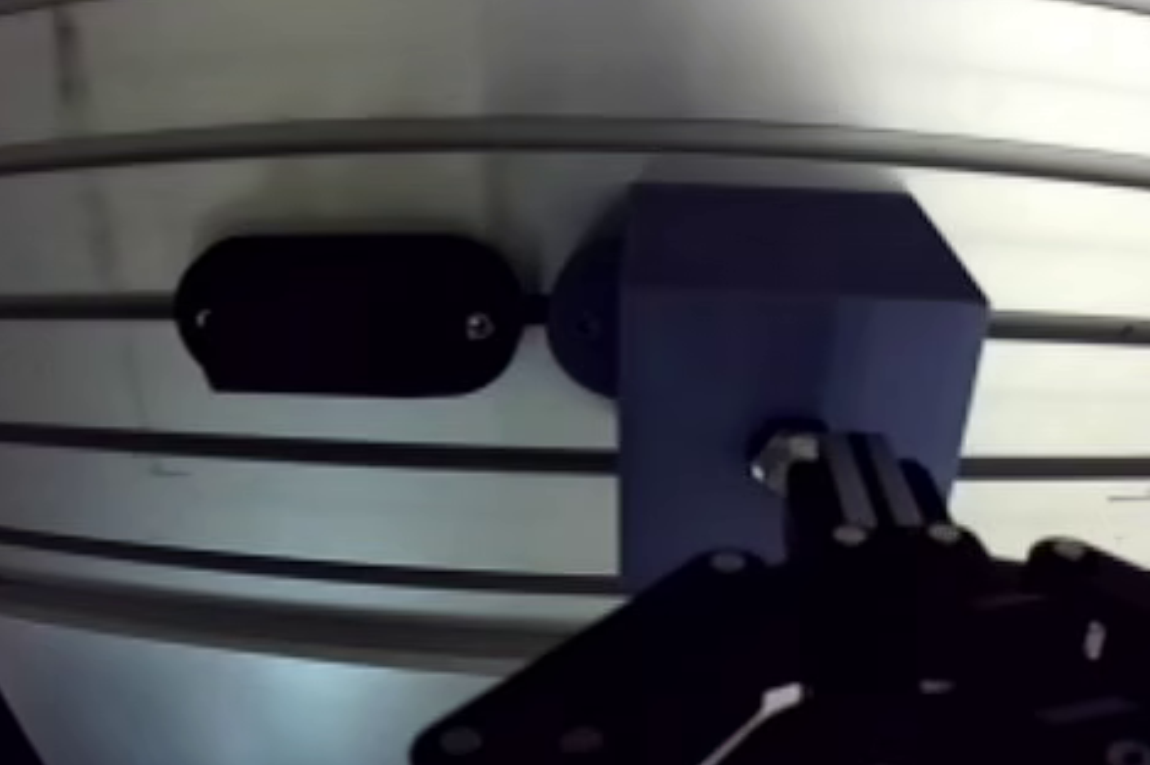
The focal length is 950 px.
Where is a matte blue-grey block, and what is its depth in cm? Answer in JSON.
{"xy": [803, 310], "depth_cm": 18.4}
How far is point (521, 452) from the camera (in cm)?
28.7
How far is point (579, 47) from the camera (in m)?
0.224
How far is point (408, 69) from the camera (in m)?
0.225
